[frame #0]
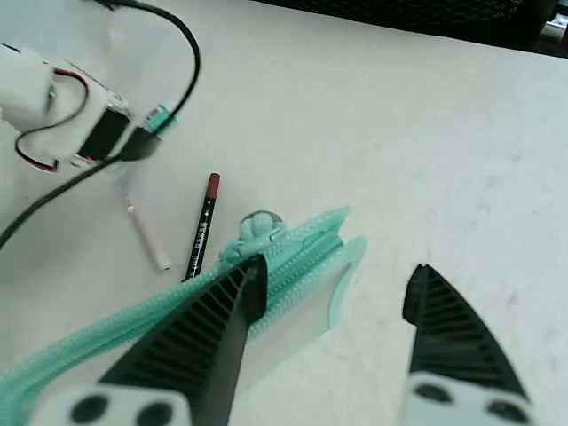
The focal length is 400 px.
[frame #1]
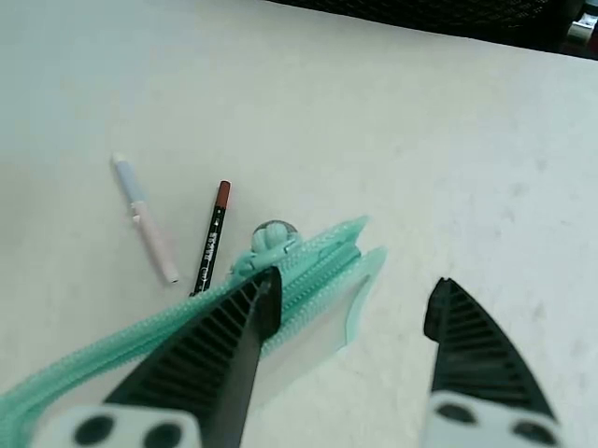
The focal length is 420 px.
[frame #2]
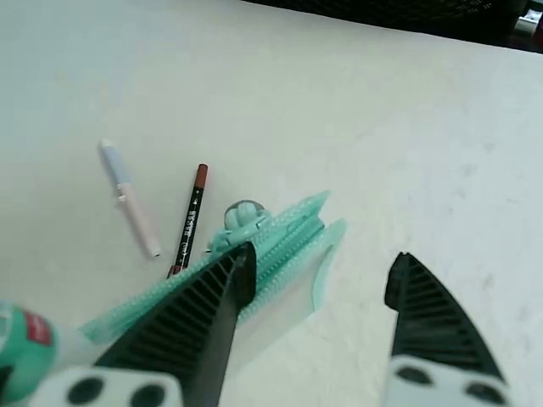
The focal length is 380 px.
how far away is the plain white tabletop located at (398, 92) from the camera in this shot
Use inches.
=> 12.6 in
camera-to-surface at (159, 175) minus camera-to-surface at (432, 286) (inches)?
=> 7.9 in
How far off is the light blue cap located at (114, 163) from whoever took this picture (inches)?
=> 12.5 in
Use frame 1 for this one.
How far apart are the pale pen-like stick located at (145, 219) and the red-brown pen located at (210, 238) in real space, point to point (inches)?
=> 2.1 in
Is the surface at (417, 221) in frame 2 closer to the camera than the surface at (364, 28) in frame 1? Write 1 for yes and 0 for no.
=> 1
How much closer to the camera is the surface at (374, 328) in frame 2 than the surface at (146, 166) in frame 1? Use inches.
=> 1.9 in
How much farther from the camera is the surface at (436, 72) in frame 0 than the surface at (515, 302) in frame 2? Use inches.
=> 2.3 in
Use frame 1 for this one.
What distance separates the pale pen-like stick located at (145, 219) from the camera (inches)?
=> 12.4 in
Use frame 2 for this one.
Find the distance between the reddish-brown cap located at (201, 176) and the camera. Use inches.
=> 12.0 in
